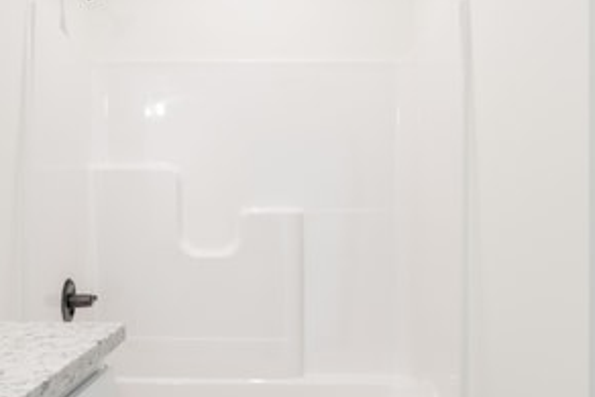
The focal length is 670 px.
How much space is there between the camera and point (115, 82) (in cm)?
297

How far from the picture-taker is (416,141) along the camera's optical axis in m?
2.90

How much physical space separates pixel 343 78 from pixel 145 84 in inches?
34.2

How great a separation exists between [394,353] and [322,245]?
56 centimetres

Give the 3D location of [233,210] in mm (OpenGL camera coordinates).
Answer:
(-289, -59, -2948)

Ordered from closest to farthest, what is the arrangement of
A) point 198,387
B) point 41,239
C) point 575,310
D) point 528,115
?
point 575,310 → point 528,115 → point 41,239 → point 198,387

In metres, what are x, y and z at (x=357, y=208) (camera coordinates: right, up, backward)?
(0.26, -0.05, -2.96)

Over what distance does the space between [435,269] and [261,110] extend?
104 centimetres

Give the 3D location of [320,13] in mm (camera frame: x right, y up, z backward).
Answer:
(100, 849, -3211)

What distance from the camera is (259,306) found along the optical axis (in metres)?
2.74

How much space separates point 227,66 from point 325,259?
37.2 inches

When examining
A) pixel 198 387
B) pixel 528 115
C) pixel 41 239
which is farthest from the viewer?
pixel 198 387

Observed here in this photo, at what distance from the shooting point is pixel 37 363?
765 millimetres

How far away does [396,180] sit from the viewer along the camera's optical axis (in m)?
2.99

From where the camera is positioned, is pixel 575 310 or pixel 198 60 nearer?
pixel 575 310

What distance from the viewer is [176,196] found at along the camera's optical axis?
279 cm

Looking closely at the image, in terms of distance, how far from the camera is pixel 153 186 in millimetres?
2788

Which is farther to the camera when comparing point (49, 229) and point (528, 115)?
point (49, 229)

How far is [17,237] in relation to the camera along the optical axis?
2.04 meters

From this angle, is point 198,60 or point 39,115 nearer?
point 39,115

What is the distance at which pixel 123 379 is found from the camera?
2615 millimetres

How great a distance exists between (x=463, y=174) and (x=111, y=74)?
1612mm

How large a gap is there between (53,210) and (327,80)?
1310 mm
